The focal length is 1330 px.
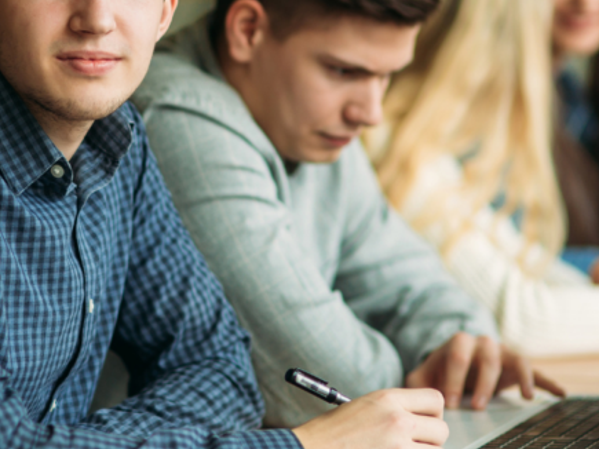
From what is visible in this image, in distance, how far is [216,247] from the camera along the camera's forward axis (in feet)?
4.96

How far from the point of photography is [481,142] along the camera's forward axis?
6.96 feet

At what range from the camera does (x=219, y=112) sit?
156 cm

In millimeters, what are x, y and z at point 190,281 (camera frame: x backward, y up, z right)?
(-1403, -61, -115)

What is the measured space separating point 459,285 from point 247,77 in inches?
19.3

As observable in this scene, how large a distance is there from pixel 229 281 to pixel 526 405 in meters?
0.37

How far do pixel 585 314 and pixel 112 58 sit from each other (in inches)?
38.7

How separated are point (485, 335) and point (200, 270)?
0.42 metres

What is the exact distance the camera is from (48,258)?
1214 mm

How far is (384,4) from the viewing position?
1.56 metres

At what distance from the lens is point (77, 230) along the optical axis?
125 cm

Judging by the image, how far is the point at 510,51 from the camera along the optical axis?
210cm

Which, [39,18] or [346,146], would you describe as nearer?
[39,18]

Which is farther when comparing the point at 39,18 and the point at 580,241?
the point at 580,241

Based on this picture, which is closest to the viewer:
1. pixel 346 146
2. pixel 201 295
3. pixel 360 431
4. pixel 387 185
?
pixel 360 431

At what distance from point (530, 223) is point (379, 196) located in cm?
43

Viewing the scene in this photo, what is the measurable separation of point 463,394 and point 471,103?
2.14 feet

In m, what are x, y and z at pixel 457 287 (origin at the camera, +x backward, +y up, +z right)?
(-1.80, -0.08, 0.21)

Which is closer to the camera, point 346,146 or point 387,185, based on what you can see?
point 346,146

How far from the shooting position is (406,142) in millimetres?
2024

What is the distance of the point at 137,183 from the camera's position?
1.39m

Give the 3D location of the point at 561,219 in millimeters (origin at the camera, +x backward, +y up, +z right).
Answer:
(-2265, 9, 440)

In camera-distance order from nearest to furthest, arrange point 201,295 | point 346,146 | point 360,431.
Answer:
point 360,431 < point 201,295 < point 346,146
